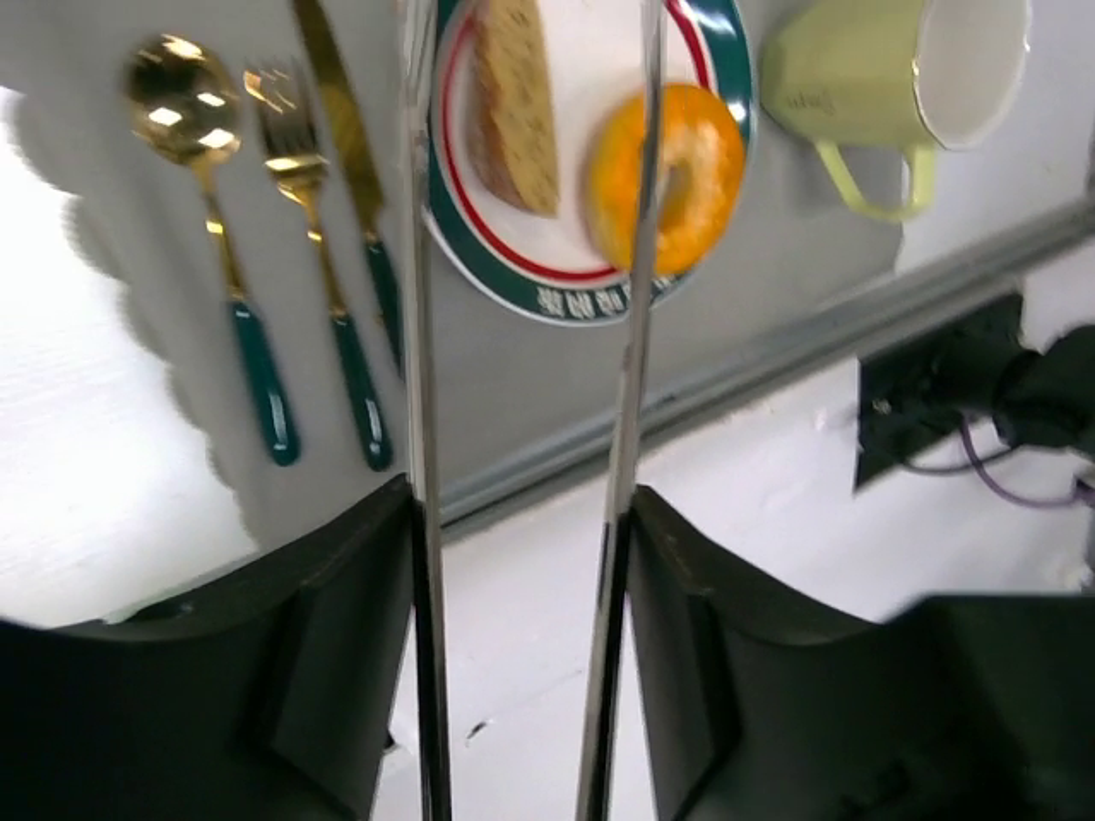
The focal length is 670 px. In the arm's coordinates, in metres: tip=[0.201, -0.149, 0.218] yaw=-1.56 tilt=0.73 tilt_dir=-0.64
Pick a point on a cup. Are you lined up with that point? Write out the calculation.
Cup: at (917, 77)
Going straight down, the gripper lands at: (334, 329)
Gap right in the picture ≈ 0.239 m
Gap up in the picture ≈ 0.112 m
Picture right, in the arm's axes = (cos(yaw), sin(yaw)) = (cos(-1.56), sin(-1.56)) = (0.011, -1.000)
Picture up, in the arm's axes = (-sin(yaw), cos(yaw)) = (1.000, 0.011)
Move = gap right * picture right + gap up * picture up = 0.239 * (0.011, -1.000) + 0.112 * (1.000, 0.011) = (0.115, -0.238) m
Goal = tip + move = (0.201, -0.149) + (0.115, -0.238) = (0.316, -0.387) m
Distance to move = sqrt(0.115^2 + (-0.238)^2) = 0.264 m
Lined up (within 0.02 m)? 0.264 >= 0.02, so no
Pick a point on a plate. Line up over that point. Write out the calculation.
Plate: at (534, 264)
Going straight down, the gripper lands at: (334, 329)
Gap right in the picture ≈ 0.102 m
Gap up in the picture ≈ 0.027 m
Picture right, in the arm's axes = (cos(yaw), sin(yaw)) = (cos(-1.56), sin(-1.56)) = (0.011, -1.000)
Picture up, in the arm's axes = (-sin(yaw), cos(yaw)) = (1.000, 0.011)
Move = gap right * picture right + gap up * picture up = 0.102 * (0.011, -1.000) + 0.027 * (1.000, 0.011) = (0.028, -0.102) m
Goal = tip + move = (0.201, -0.149) + (0.028, -0.102) = (0.229, -0.251) m
Distance to move = sqrt(0.028^2 + (-0.102)^2) = 0.106 m
Lined up to begin with (within 0.02 m)? 0.106 >= 0.02, so no
